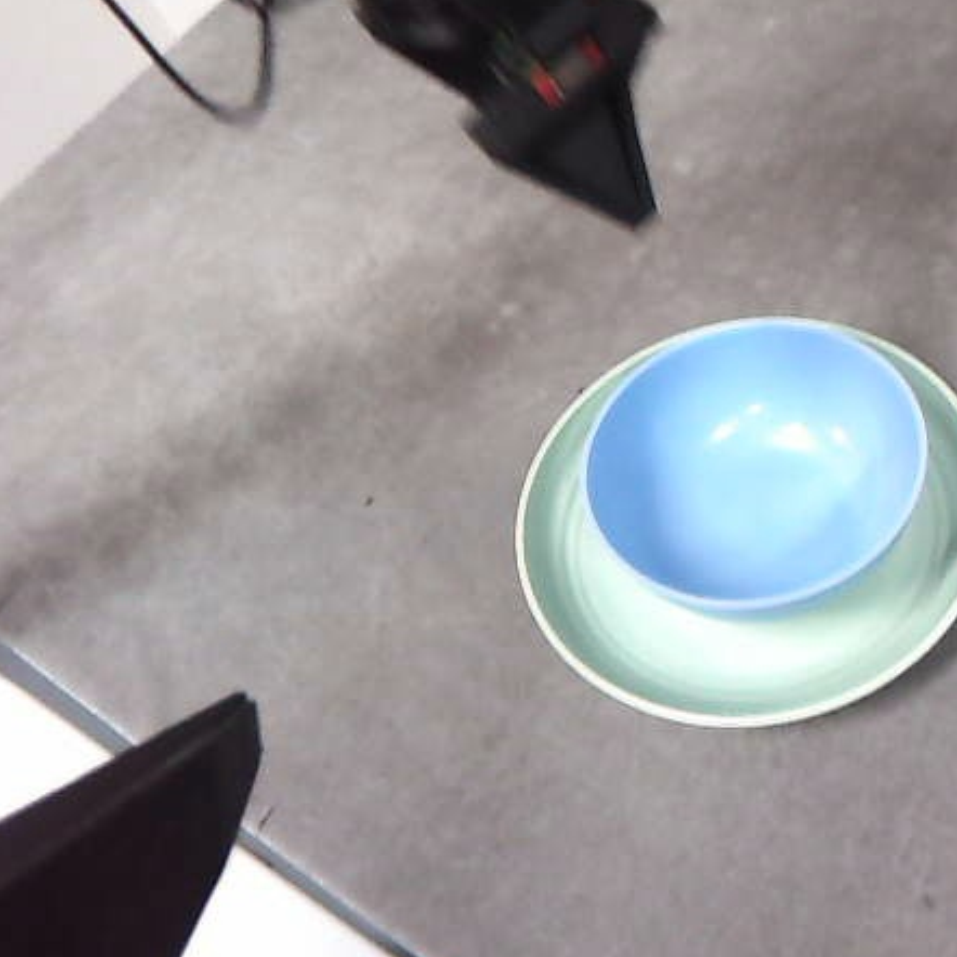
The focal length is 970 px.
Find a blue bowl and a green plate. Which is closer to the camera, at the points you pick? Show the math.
Blue bowl: pixel (756, 464), depth ~ 44.4 cm
Green plate: pixel (678, 663), depth ~ 39.9 cm
Comparison: 39.9 < 44.4
Answer: green plate
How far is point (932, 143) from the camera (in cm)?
52.5
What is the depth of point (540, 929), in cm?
36.2
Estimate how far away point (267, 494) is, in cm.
51.5
